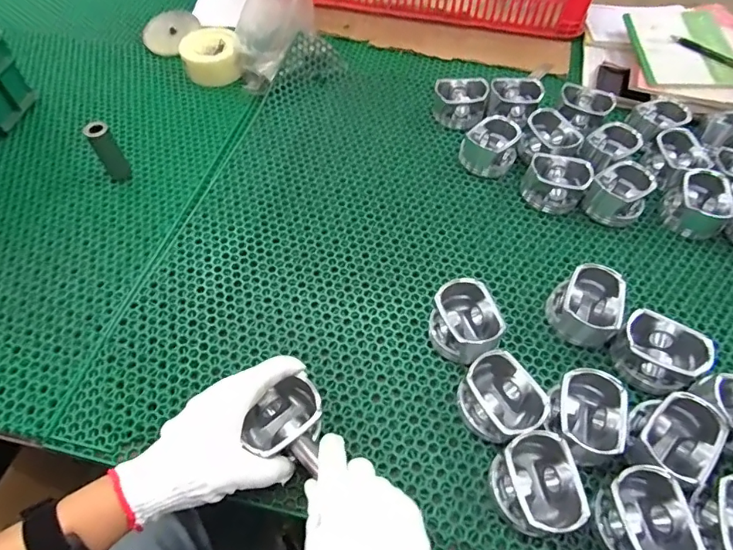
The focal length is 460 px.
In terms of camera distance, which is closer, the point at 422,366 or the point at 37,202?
the point at 422,366

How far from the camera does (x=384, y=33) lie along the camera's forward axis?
32.16 inches

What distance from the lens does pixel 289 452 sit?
0.407 meters

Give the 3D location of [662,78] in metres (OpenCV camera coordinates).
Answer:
(0.444, -0.295, 0.688)

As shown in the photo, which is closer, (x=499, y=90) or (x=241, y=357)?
(x=241, y=357)

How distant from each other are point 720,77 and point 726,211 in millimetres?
266

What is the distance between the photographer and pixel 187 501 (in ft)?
1.144

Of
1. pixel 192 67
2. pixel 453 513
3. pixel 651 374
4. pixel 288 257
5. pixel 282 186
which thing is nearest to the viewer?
pixel 453 513

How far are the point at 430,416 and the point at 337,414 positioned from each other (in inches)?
3.58

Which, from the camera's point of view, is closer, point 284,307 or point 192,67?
point 284,307

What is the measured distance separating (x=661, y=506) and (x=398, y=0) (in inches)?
32.78

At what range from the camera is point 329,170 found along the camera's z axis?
25.01 inches

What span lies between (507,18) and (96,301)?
2.570 ft

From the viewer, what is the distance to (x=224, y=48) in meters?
0.733

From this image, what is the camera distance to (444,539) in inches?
15.36

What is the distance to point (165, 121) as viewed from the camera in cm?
69.4

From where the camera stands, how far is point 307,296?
52.1cm

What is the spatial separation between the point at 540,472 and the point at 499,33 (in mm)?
743

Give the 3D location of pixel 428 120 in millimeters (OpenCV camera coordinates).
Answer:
(94, -234, 696)

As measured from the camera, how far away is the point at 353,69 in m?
0.758

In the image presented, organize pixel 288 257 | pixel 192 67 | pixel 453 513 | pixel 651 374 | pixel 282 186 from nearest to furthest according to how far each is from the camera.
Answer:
pixel 453 513
pixel 651 374
pixel 288 257
pixel 282 186
pixel 192 67

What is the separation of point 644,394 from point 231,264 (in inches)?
18.29

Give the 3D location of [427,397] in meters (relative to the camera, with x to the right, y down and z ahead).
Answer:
(0.061, 0.122, 0.459)
